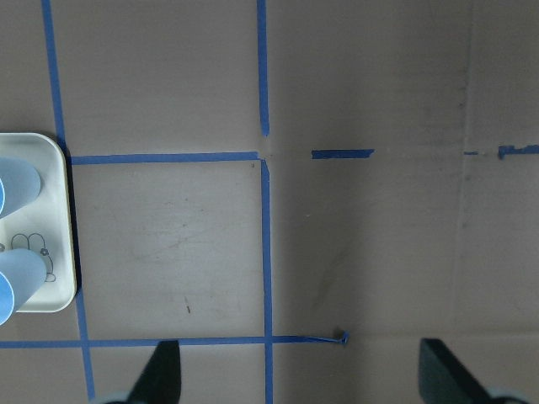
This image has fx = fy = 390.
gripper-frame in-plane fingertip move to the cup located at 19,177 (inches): 11.4 to the left; 2.3 up
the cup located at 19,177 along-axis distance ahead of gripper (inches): 10.8
